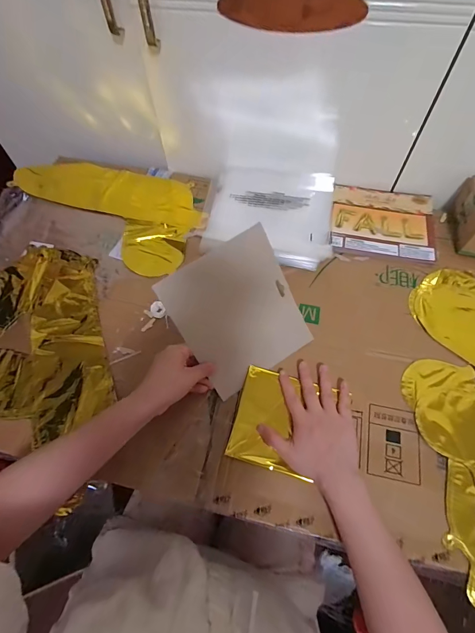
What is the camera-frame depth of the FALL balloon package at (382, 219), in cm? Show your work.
Edges: (331, 216), (433, 230)
Real size parallel to the image plane ≈ 18.7 cm
Apparent size = sqrt((433 - 331)^2 + (230 - 216)^2) = 103 px
Focal length ≈ 330 px
Depth = focal length * real size / apparent size = 330 * 18.7 / 103 = 59.9 cm
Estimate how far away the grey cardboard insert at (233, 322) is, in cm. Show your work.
Edges: (203, 254), (273, 367)
Real size parallel to the image plane ≈ 18.3 cm
Apparent size = sqrt((273 - 203)^2 + (367 - 254)^2) = 133 px
Depth = focal length * real size / apparent size = 330 * 18.3 / 133 = 45.4 cm
